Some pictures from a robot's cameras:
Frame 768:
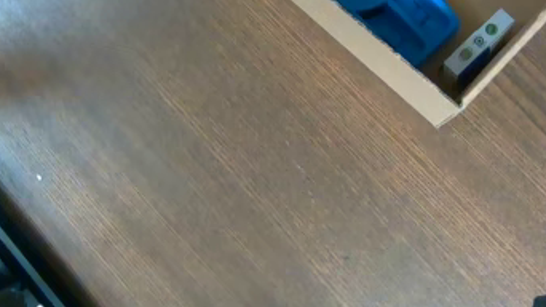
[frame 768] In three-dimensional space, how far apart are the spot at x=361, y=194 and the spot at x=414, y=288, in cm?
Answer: About 7.3cm.
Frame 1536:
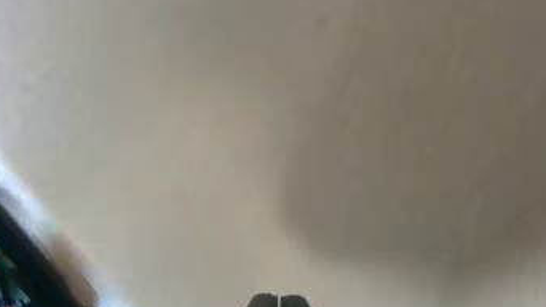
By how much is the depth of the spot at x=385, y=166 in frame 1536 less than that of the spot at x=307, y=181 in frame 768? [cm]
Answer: 14.9cm.
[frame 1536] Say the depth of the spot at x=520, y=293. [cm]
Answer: About 20.3cm.
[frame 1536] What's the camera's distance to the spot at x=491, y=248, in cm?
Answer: About 20.5cm.
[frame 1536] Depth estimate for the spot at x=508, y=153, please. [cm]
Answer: About 19.2cm.
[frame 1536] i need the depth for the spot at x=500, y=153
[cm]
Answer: About 19.4cm.
